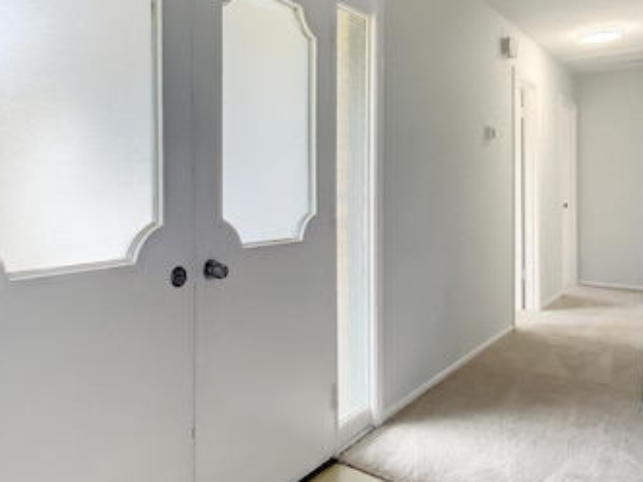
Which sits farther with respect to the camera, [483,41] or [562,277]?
[562,277]

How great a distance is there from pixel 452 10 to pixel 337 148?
5.14 feet

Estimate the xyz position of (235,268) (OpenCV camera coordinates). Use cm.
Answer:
(-31, 9, 187)

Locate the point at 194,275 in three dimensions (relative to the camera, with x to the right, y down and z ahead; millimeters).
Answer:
(-417, 113, 1711)

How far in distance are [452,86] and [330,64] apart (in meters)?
1.44

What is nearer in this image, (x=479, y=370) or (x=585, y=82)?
(x=479, y=370)

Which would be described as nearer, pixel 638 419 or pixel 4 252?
pixel 4 252

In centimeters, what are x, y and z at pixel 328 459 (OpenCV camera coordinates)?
(1, 96, 243)

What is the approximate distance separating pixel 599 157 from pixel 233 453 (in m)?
6.41

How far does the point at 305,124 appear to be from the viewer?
2.24m

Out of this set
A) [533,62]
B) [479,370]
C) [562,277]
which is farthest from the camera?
[562,277]

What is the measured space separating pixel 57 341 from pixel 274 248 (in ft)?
3.06

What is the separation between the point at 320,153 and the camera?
231cm

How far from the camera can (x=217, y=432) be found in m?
1.82

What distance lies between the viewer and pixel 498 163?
14.3ft

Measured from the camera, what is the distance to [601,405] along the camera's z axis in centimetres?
329

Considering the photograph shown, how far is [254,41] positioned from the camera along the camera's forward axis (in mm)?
1953

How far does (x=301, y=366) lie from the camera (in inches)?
88.2

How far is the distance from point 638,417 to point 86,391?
2.90 m

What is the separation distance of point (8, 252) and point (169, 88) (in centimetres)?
68

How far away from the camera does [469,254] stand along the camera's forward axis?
3.91 metres

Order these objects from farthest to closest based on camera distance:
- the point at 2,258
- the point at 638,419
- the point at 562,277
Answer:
1. the point at 562,277
2. the point at 638,419
3. the point at 2,258

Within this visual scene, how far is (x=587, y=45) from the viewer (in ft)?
18.1
